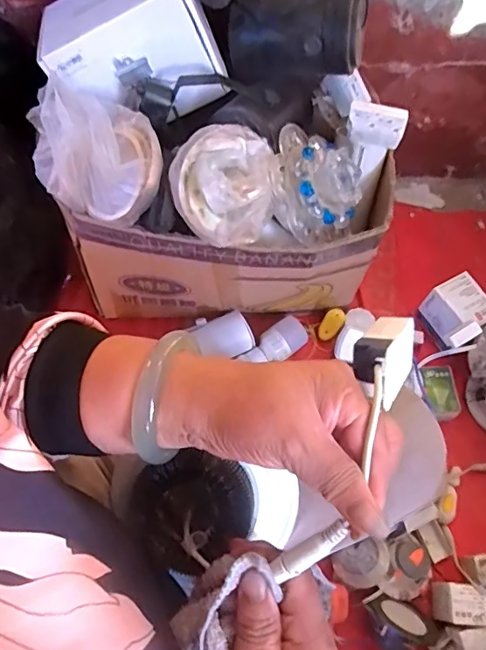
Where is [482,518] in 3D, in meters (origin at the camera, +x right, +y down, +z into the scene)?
(0.388, 0.314, 0.807)

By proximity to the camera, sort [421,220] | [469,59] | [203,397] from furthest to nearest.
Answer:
[421,220]
[469,59]
[203,397]

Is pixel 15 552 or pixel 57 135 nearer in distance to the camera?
pixel 15 552

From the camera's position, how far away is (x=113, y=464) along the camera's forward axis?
1.212ft

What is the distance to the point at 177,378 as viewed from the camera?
0.263 metres

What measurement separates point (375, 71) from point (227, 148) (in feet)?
1.187

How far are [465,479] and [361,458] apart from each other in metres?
0.702

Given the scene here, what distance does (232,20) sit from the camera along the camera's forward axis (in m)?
0.654

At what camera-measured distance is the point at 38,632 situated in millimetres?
193

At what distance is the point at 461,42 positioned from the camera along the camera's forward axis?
77.5 centimetres

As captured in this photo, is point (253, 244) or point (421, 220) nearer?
point (253, 244)

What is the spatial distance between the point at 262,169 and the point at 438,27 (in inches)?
14.78

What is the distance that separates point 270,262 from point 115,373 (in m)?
0.446

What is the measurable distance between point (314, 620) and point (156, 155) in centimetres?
50.4

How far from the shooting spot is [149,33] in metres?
0.616

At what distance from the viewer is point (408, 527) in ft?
2.459

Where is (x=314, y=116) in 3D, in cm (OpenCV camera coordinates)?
(10.9, -31.7, 79.0)

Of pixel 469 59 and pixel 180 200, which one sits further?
pixel 469 59

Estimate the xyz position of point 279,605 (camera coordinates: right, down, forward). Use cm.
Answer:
(1.9, 14.6, 25.6)

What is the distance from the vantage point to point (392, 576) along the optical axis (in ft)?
2.364

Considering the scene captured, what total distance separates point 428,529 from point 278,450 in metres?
0.678

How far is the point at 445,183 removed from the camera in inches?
41.33

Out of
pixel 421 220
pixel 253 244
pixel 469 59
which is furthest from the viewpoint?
pixel 421 220
